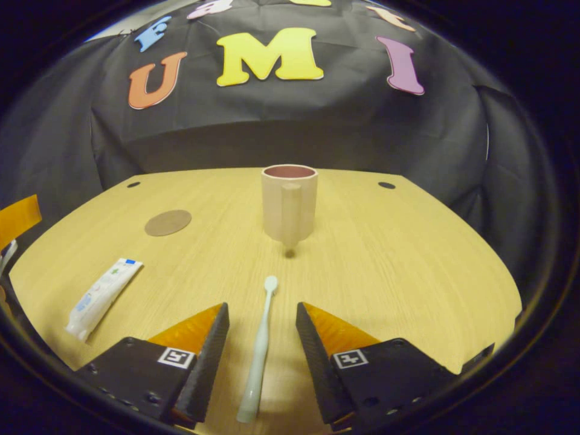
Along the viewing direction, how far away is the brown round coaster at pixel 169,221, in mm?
339 mm
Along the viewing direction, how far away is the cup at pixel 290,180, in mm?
222 mm
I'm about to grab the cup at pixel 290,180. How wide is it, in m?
0.071 m
